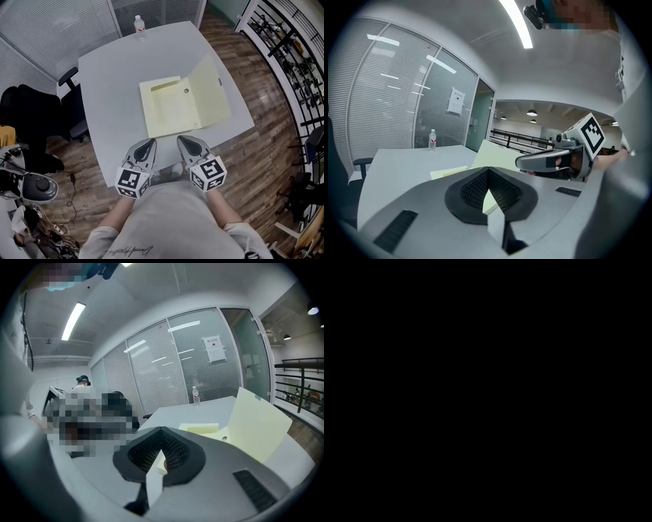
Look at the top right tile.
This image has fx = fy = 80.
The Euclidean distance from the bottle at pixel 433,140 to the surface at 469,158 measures 40.0cm.
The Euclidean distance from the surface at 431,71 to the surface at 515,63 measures 271.5cm.
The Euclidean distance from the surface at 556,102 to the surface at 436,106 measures 276.5cm.
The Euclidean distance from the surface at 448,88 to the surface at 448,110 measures 41.2cm.
